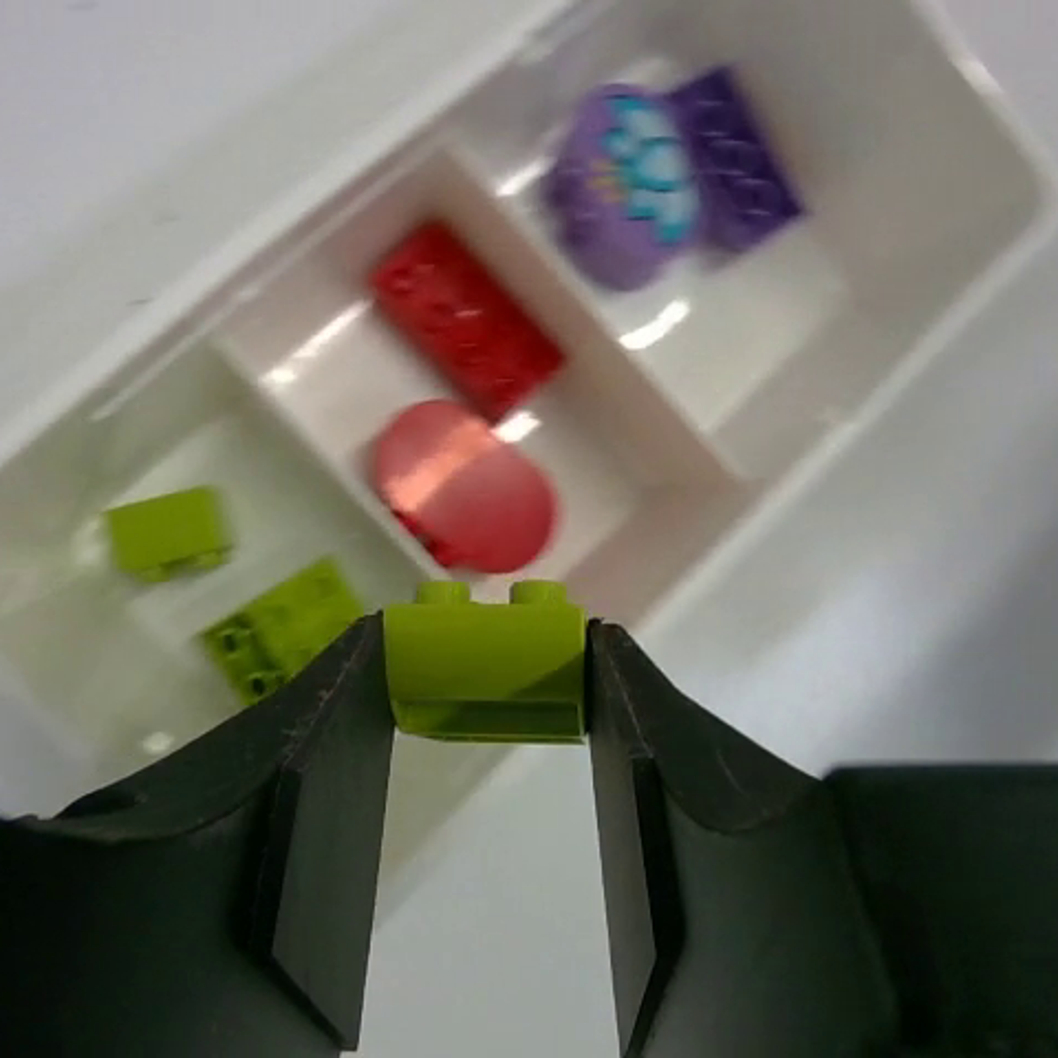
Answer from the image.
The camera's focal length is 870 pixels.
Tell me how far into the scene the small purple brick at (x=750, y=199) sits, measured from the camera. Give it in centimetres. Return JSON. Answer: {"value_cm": 31.5}
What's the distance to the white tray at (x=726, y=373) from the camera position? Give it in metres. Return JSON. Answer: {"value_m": 0.329}
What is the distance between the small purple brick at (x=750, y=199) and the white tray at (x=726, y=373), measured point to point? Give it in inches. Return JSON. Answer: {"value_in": 2.5}
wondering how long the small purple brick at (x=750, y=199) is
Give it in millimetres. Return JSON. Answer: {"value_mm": 61}
